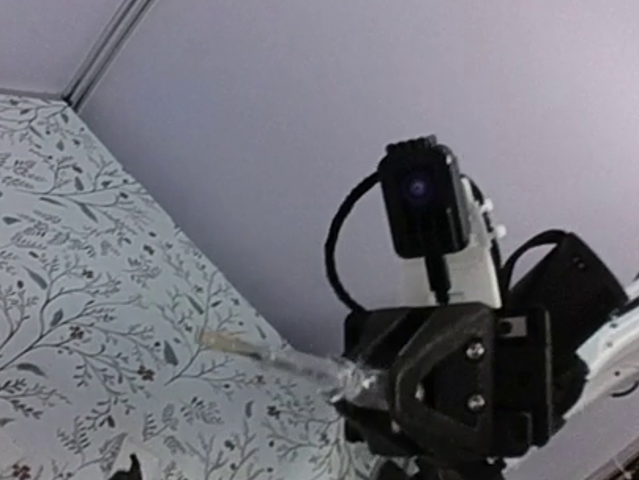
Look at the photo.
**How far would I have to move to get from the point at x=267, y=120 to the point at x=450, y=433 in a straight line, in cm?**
62.7 centimeters.

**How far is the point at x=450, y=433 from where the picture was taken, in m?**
0.192 meters.

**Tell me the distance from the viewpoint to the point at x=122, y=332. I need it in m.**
0.495 meters.

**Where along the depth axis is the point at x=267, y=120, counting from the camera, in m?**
0.756 meters.

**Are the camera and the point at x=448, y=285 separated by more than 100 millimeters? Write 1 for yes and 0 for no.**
1

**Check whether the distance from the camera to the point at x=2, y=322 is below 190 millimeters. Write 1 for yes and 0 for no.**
0

